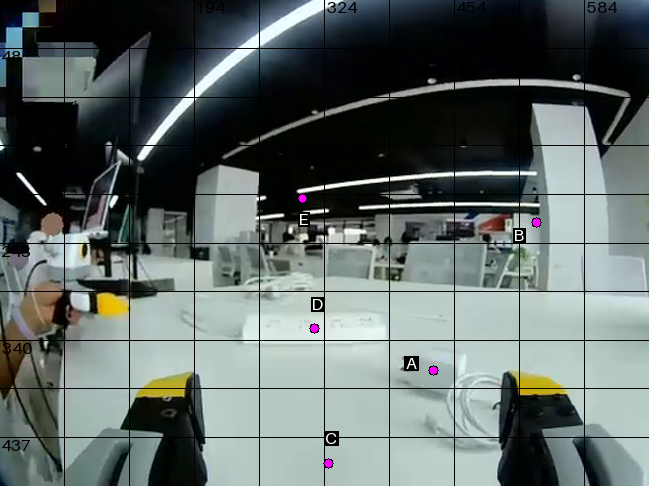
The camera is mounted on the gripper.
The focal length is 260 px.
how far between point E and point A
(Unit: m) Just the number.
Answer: 5.29
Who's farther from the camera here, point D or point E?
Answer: point E
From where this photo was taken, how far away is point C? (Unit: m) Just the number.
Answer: 0.12
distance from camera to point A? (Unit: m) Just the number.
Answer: 0.21
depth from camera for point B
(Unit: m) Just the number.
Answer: 3.68
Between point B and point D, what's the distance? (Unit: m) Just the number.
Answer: 5.13
